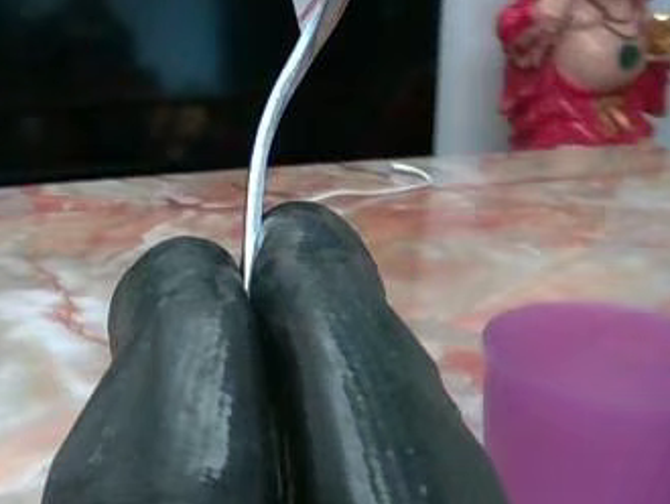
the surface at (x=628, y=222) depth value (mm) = 722
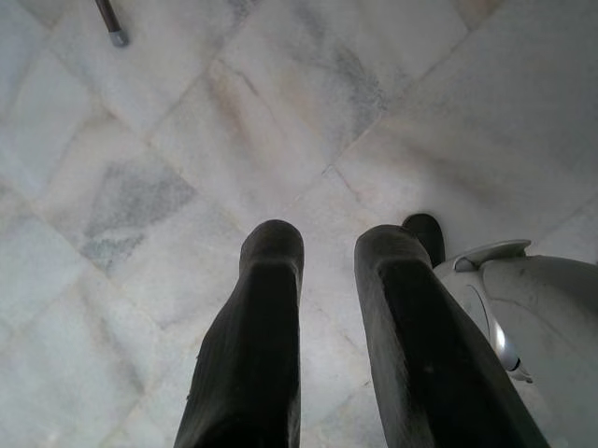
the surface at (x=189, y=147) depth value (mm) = 658
